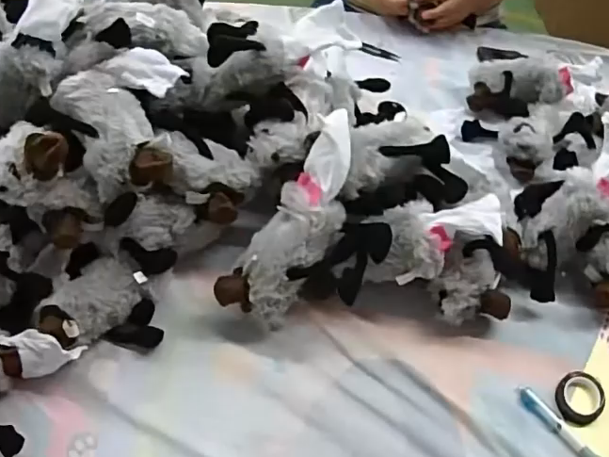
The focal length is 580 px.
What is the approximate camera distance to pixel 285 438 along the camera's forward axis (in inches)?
19.23

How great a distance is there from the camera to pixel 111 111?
0.509 metres

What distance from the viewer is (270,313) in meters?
0.527

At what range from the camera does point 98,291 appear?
526 millimetres

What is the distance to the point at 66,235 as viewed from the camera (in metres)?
0.504

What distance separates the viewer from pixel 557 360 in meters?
0.552

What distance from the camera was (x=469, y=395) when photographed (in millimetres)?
520

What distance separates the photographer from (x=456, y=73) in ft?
2.827
